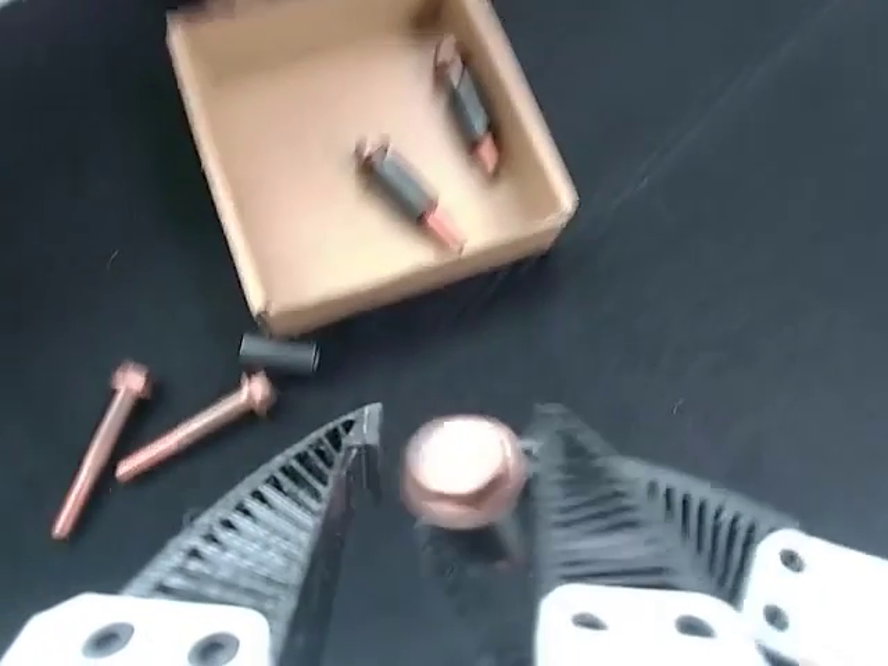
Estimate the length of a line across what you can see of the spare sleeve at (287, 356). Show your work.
Real size ≈ 3.2 cm
Opposite edges: (241, 348), (316, 361)
Apparent size = √((316 - 241)² + (361 - 348)²) = 76 px
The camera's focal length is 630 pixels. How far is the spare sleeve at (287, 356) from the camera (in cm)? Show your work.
Depth = focal length · real size / apparent size = 630 · 3.2 / 76 = 26.5 cm
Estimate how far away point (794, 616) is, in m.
0.101
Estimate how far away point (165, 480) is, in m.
0.264
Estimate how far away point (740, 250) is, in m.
0.321
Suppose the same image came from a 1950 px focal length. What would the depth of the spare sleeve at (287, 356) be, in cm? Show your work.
Depth = focal length · real size / apparent size = 1950 · 3.2 / 76 = 82.1 cm
